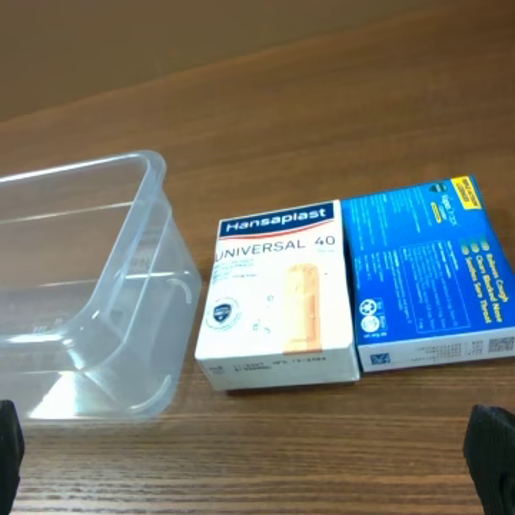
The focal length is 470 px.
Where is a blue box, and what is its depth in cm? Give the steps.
Position in the image: (442, 312)
Edge pixels: (354, 280), (509, 264)
Size in the image = √((509 − 354)² + (280 − 264)²) = 156 px
Actual size ≈ 7.6 cm
Depth = focal length × actual size ÷ size in the image = 470 × 7.6 ÷ 156 = 22.9 cm
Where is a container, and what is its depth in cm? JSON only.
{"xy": [0, 288], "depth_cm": 38.3}
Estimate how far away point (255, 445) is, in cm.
23.5
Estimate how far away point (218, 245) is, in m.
0.284
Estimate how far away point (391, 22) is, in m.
0.525
